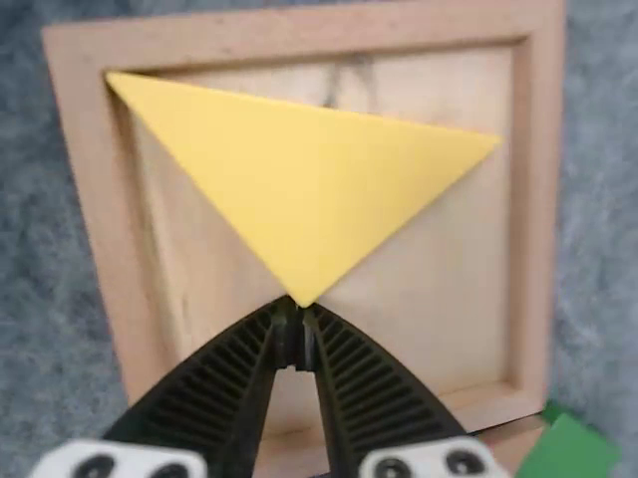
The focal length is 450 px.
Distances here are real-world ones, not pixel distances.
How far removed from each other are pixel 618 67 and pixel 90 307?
165 mm

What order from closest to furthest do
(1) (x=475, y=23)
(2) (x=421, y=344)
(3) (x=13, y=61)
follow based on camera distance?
(3) (x=13, y=61)
(1) (x=475, y=23)
(2) (x=421, y=344)

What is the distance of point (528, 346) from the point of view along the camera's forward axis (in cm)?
15.2

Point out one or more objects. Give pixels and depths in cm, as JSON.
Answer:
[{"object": "tray", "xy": [85, 209], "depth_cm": 10.5}, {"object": "yellow triangle", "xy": [300, 190], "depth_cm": 11.4}]

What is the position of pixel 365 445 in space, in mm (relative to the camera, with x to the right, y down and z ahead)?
(6, 36, 79)

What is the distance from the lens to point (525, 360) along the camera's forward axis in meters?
0.153

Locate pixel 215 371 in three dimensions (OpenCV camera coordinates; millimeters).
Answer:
(-24, 28, 96)

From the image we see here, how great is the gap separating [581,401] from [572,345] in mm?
25

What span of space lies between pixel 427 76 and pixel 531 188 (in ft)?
0.152

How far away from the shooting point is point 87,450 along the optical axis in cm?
7.2

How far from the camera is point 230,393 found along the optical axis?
0.091 metres

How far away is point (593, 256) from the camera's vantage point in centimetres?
15.0

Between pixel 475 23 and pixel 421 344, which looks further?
pixel 421 344

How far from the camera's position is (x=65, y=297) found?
112mm

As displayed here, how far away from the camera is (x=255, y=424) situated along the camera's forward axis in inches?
3.88

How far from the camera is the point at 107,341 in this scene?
0.383 ft

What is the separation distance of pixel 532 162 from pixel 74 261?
0.413 ft

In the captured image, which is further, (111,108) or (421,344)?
(421,344)
